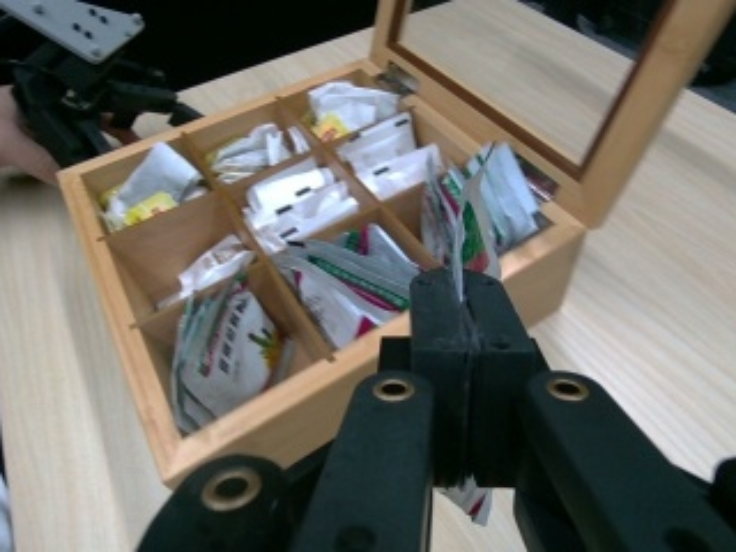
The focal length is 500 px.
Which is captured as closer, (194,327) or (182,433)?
(182,433)

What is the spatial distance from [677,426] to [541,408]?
0.828 feet

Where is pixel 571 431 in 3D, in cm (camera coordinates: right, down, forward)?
(2.5, 1.9, 6.0)

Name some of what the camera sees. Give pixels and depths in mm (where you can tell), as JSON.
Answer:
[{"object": "thin packet", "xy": [458, 226]}, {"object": "wooden tea box", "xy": [302, 415], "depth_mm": 221}]

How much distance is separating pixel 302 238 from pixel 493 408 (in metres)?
0.209

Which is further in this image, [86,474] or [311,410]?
[86,474]

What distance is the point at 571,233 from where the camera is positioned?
0.256m

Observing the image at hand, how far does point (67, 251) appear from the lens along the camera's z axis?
39.1 centimetres

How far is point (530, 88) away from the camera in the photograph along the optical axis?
0.479 meters

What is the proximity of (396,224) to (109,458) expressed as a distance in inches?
8.02

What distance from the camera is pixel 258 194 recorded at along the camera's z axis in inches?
12.33

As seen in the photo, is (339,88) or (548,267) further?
(339,88)

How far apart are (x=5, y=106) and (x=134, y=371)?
27.2 centimetres

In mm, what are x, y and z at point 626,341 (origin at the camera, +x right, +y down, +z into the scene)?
(160, 40, 295)

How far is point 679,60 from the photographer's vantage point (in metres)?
0.204

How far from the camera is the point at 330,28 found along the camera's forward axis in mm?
693

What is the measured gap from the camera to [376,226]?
0.885ft

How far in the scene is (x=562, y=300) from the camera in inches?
12.06
